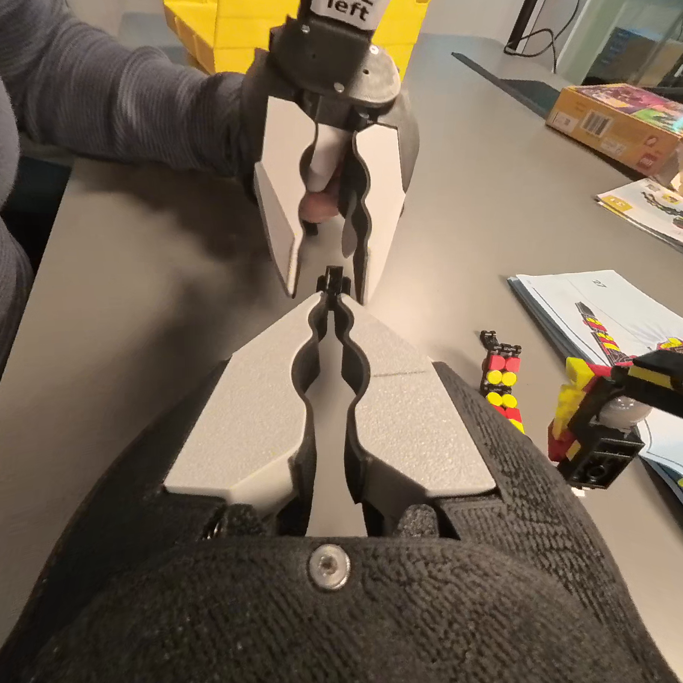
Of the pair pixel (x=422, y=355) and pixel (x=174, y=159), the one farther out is pixel (x=174, y=159).
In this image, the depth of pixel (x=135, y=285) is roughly 8.5in.
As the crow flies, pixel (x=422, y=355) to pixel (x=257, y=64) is 6.9in.
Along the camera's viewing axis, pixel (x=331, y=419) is 7.1in out.
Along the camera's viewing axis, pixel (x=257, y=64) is 6.7in out.
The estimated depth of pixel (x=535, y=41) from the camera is 108.9in.
